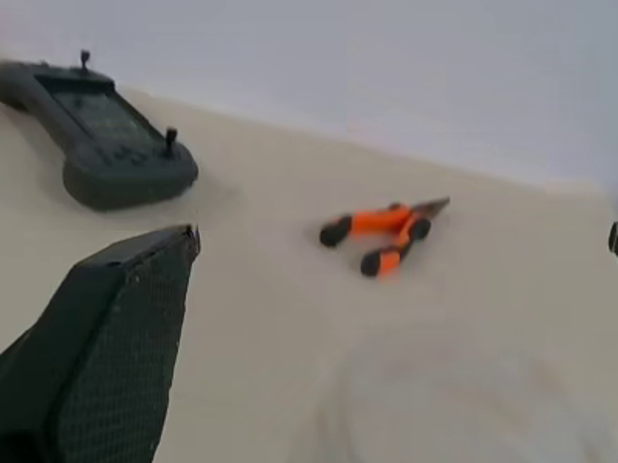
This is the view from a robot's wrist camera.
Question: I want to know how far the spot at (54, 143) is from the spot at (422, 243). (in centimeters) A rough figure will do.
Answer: around 32 cm

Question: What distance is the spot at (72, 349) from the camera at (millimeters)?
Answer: around 65 mm

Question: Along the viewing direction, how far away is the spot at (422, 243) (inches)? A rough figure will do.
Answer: around 21 in

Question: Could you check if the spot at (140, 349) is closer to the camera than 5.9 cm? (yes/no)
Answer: no

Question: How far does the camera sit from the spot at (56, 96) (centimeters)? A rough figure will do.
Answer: around 53 cm

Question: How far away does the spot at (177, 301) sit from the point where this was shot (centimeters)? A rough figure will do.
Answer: around 9 cm

